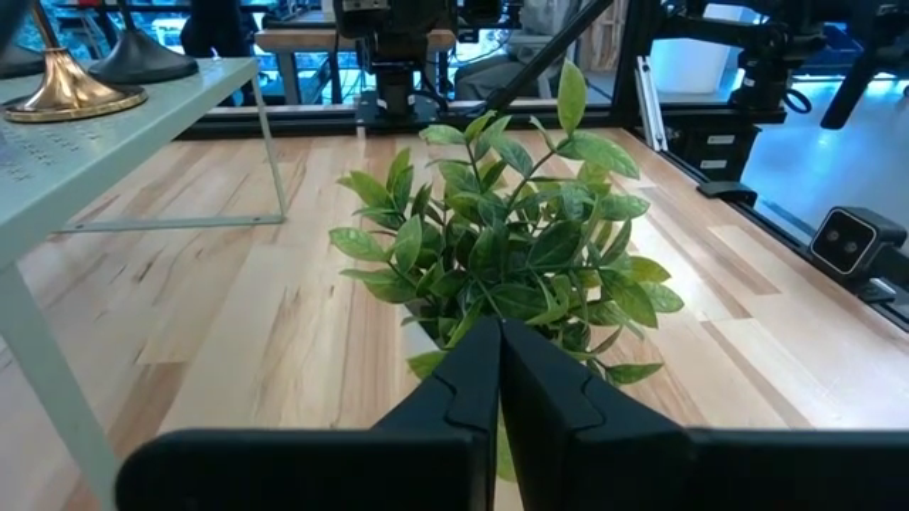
What is the lateral distance, with direction, from the gripper tips to the plant?

right 12 mm

How far forward along the gripper's pointing direction does the plant sit relative to the gripper's fingertips?

69 mm

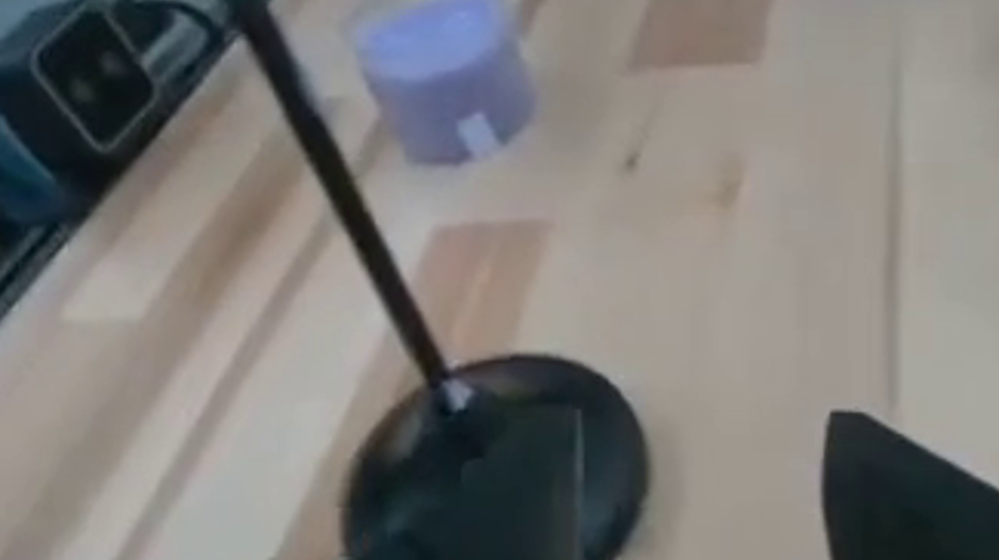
What is the lateral distance, with direction, from the gripper tips to the purple lavender candle jar?

left 65 mm

How far forward along the gripper's pointing direction does the purple lavender candle jar sit relative to the gripper's fingertips?

226 mm

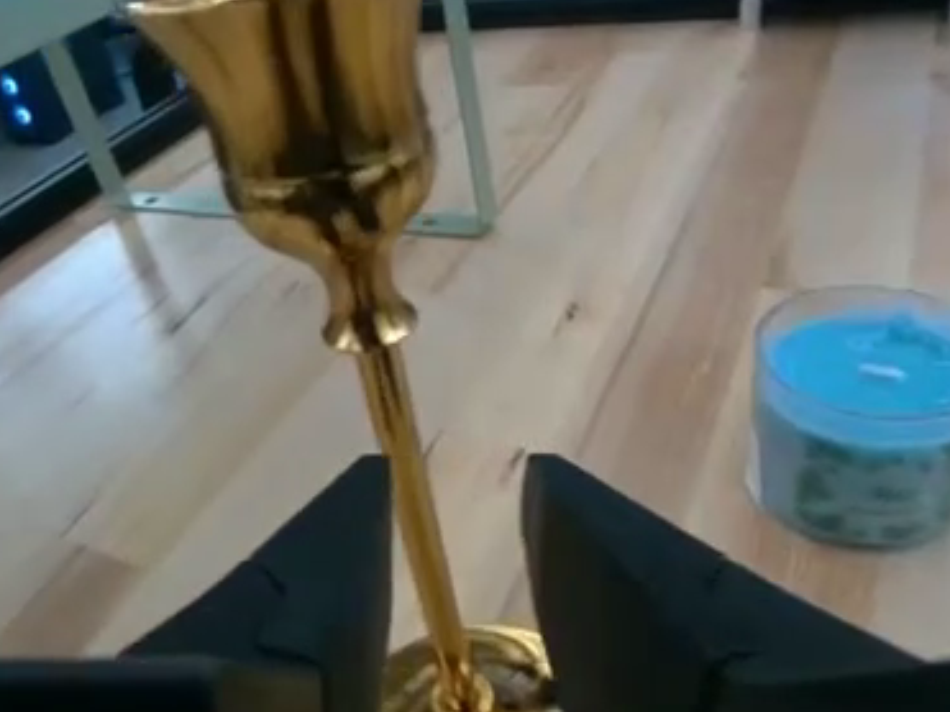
What is the lateral distance, with direction, from the gripper tips to the blue candle jar?

right 102 mm

How far forward along the gripper's pointing direction does the blue candle jar sit relative to the gripper's fingertips?

81 mm

